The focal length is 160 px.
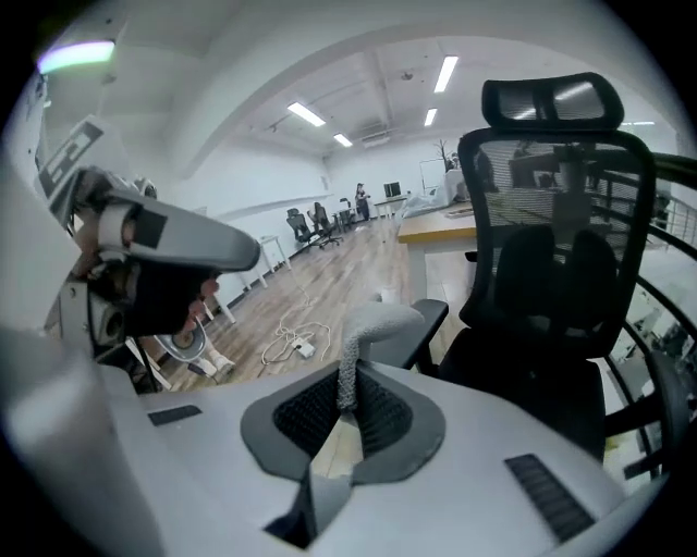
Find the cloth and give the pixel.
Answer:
(376,326)

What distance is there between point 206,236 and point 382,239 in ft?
11.313

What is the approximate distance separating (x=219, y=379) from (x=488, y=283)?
1776 mm

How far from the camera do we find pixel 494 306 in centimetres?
35.0

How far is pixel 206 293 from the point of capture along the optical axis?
0.312 ft

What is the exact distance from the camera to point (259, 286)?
2806mm

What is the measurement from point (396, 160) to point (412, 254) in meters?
5.730

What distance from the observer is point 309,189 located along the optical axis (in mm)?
4599

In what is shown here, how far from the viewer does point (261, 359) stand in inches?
46.23

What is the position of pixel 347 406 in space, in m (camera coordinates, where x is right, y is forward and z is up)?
(-0.001, 0.088, -0.079)

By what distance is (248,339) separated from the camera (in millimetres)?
1455

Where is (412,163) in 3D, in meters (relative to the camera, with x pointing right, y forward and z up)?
(1.980, 4.417, 3.739)

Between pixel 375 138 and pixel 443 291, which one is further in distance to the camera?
pixel 375 138

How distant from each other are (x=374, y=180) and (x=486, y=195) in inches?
226.68

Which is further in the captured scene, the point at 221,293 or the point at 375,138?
the point at 375,138

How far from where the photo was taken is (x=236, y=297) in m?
2.521

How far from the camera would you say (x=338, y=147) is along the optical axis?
4870 millimetres

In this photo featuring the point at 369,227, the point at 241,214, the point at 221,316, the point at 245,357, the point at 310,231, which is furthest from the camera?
the point at 369,227
